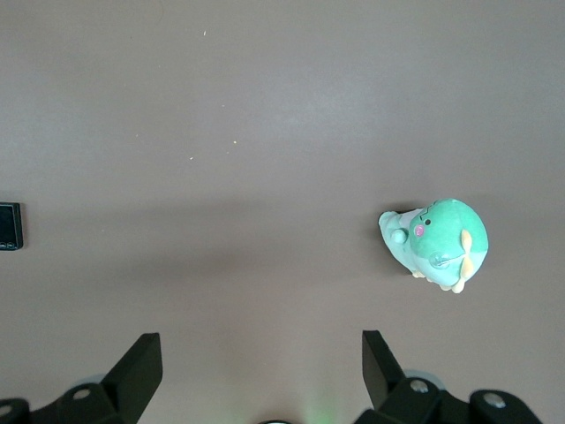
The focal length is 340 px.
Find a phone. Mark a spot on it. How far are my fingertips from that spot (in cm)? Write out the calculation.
Where the fingertips would meet: pixel (262, 337), depth ≈ 16.4 cm
Phone: pixel (10, 226), depth ≈ 58.6 cm
Forward = object depth - fingertip depth = 58.6 - 16.4 = 42.2 cm
Right of the fingertips ≈ -46.5 cm
Down from the fingertips ≈ -3.7 cm
Distance = sqrt(forward^2 + right^2 + down^2) = sqrt(42.2^2 + (-46.5)^2 + (-3.7)^2) = 62.9 cm
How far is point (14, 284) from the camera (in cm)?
62.0
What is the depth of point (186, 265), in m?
0.62
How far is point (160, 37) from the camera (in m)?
0.55
